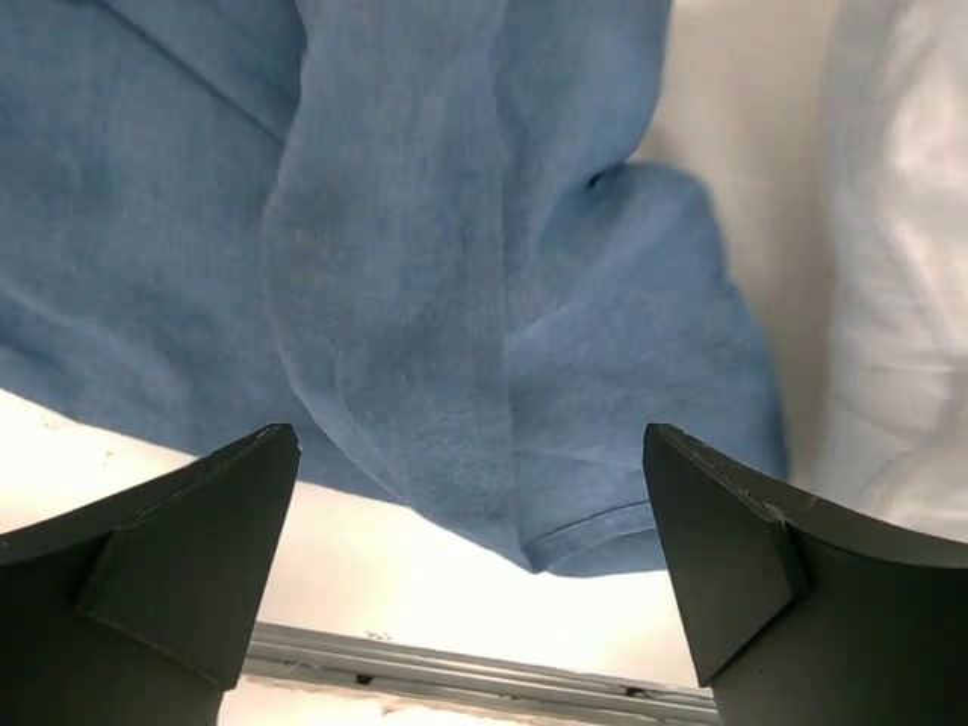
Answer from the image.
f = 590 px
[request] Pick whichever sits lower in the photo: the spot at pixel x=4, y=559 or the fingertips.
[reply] the spot at pixel x=4, y=559
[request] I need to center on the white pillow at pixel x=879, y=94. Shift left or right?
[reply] right
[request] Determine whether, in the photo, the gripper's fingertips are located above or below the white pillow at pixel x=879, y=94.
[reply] below
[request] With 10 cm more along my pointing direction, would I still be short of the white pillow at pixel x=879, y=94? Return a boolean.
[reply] true
